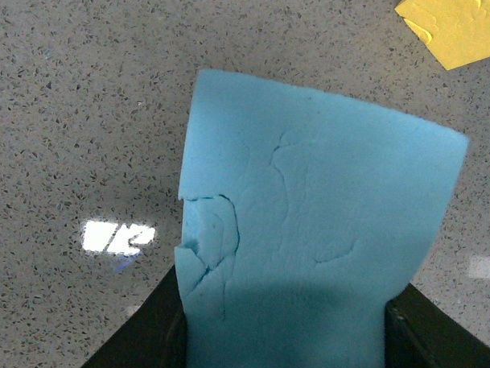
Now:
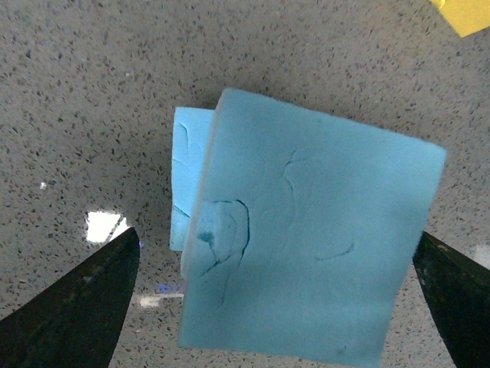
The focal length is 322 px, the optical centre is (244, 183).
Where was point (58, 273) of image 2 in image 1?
[71, 288]
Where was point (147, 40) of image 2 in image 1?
[158, 73]
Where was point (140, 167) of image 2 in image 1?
[150, 190]
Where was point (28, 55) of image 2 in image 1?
[49, 86]
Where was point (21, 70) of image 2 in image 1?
[42, 100]
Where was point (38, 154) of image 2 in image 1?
[55, 177]
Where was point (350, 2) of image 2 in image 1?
[345, 38]
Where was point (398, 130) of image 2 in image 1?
hidden
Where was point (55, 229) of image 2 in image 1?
[70, 247]
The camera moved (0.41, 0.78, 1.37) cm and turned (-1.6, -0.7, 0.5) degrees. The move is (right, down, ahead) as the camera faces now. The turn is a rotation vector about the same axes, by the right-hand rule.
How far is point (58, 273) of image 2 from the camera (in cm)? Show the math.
In image 1: (71, 288)
Lens distortion: small
Corrected for the turn = (71, 288) rotated by (1.6, 0.7, -0.5) degrees = (78, 279)
Shift in x = 78 − 58 = 20 px
Pixels from centre = 78 − 244 = -166 px
Depth = (focal length × move right − pixels from centre × move ahead) / shift = (322 × 0.41 − (-166) × 1.37) / 20 = (132.02 − (-227.42)) / 20 = 359.44 / 20 = 18.0 cm
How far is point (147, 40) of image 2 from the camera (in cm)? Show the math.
In image 1: (158, 73)
Lens distortion: small
Corrected for the turn = (158, 73) rotated by (1.6, 0.7, -0.5) degrees = (160, 64)
Shift in y = 64 − 40 = 24 px
Pixels from centre = 64 − 183 = -119 px
Depth = (focal length × move down − pixels from centre × move ahead) / shift = (322 × 0.78 − (-119) × 1.37) / 24 = (251.16 − (-163.03)) / 24 = 414.19 / 24 = 17.3 cm
